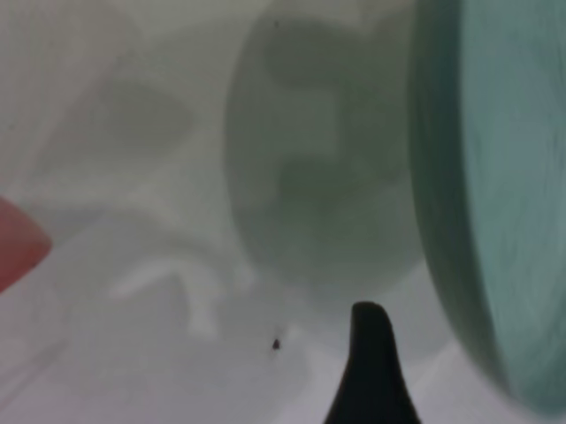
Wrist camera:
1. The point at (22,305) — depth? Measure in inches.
8.3
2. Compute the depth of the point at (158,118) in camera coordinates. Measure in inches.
9.5
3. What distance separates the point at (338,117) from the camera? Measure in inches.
11.1
